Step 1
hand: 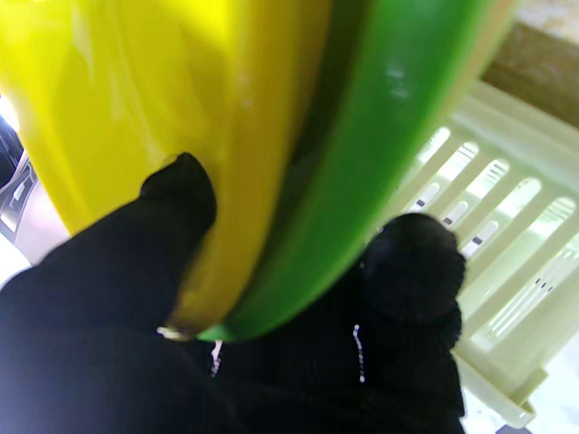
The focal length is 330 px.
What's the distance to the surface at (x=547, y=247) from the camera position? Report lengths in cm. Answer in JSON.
{"answer_cm": 21.1}
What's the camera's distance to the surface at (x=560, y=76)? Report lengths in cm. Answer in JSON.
{"answer_cm": 23.2}
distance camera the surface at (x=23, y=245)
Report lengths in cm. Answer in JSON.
{"answer_cm": 96.5}
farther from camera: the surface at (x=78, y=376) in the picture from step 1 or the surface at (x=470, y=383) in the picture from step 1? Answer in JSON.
{"answer": "surface at (x=470, y=383) in the picture from step 1"}
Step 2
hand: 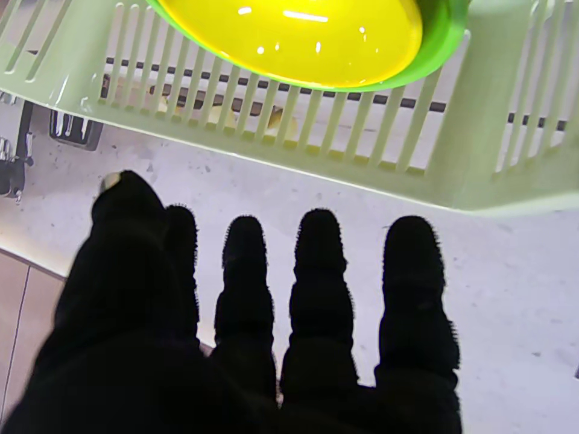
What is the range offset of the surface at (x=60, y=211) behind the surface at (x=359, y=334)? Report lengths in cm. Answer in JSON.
{"answer_cm": 10.7}
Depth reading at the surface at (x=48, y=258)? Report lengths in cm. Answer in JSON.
{"answer_cm": 47.5}
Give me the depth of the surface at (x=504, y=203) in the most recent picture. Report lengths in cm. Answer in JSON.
{"answer_cm": 17.5}
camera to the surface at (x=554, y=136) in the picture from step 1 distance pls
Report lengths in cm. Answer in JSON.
{"answer_cm": 20.9}
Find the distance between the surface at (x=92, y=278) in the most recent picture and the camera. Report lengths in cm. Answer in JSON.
{"answer_cm": 6.3}
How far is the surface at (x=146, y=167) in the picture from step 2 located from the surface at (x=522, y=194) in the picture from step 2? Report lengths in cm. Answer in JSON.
{"answer_cm": 40.8}
